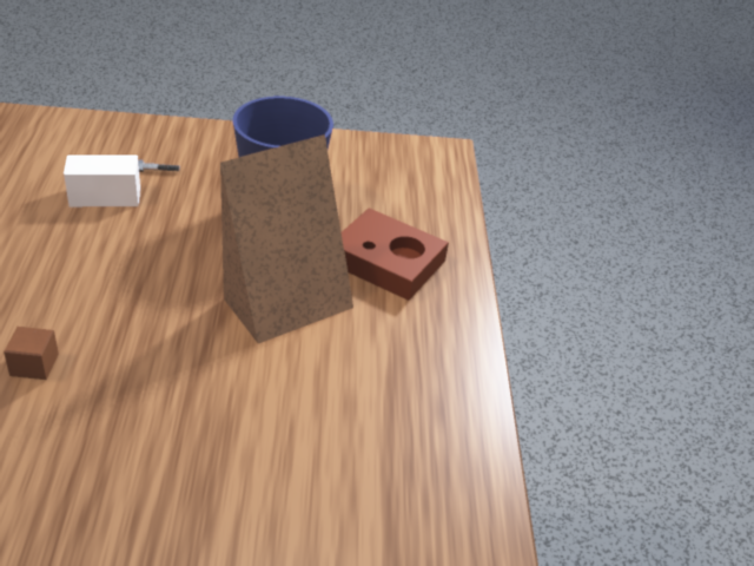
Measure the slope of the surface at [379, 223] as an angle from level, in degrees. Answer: 0 deg.
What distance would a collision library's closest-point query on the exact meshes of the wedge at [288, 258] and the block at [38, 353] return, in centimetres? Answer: 12.7 cm.
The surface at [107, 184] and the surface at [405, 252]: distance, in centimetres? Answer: 25.5 cm.
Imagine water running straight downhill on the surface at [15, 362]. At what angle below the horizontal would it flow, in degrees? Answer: 90 deg.
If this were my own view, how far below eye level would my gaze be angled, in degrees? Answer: 40 deg.
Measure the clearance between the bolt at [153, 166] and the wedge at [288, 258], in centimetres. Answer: 16.9 cm.
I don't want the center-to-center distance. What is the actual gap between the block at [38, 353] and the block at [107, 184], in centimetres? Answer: 17.2 cm.
